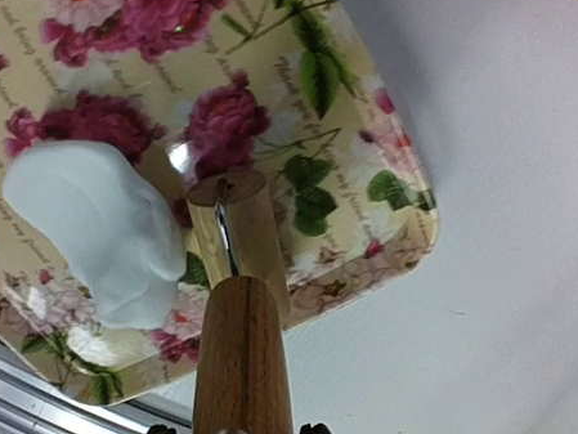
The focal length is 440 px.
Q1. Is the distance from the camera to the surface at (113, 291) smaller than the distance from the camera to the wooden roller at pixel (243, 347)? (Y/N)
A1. N.

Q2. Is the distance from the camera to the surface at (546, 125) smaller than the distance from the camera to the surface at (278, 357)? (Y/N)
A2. N.

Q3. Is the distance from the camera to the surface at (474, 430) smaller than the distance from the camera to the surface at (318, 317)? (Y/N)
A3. N.

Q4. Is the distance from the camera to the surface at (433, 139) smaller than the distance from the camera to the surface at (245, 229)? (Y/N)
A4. N.

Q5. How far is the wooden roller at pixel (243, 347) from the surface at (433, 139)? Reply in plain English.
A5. The segment joining the wooden roller at pixel (243, 347) and the surface at (433, 139) has a length of 11.9 cm.

